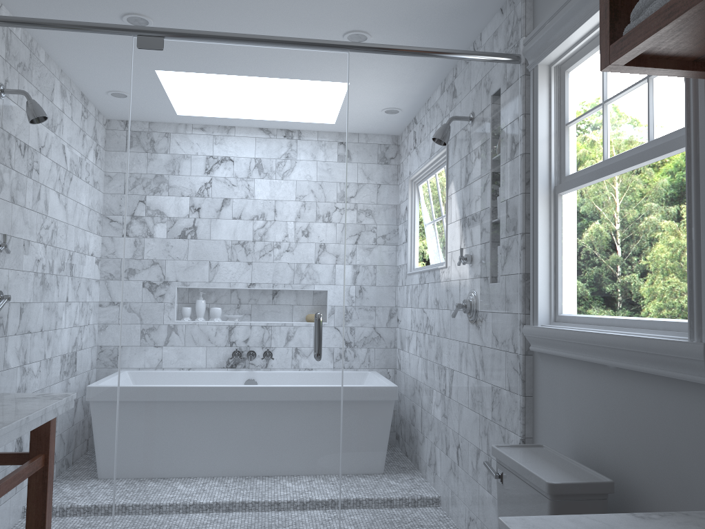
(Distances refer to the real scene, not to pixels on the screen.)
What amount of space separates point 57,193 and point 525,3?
5.02 m

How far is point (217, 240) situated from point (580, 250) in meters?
9.01

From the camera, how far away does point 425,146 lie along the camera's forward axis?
23.1 ft

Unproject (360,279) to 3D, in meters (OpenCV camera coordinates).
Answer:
(0.09, 0.17, 6.81)

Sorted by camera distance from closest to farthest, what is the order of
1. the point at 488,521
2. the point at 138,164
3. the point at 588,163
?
the point at 488,521
the point at 138,164
the point at 588,163

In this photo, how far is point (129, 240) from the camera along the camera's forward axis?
6.60m

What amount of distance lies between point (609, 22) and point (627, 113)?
44.1ft

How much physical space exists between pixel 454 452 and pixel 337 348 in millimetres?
1770

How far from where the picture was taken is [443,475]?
5.24m

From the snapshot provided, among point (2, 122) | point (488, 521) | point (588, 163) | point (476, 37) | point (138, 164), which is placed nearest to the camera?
point (476, 37)

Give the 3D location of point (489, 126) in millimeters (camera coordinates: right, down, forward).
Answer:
(1414, -1428, 6317)

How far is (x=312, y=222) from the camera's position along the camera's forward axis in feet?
22.9

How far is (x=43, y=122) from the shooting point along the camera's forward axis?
20.0ft

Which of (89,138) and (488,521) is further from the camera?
(89,138)

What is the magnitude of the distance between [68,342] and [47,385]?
1.70ft

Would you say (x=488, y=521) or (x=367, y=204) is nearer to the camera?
(x=488, y=521)

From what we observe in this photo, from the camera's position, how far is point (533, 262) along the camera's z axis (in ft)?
7.83

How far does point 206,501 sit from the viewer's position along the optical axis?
4626 millimetres

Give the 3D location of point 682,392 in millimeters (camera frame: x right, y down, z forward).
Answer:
(833, 324, 1541)

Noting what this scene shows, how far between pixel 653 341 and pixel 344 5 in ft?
6.51

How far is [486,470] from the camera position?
15.8 feet

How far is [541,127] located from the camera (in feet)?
7.78

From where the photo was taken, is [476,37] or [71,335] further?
[71,335]
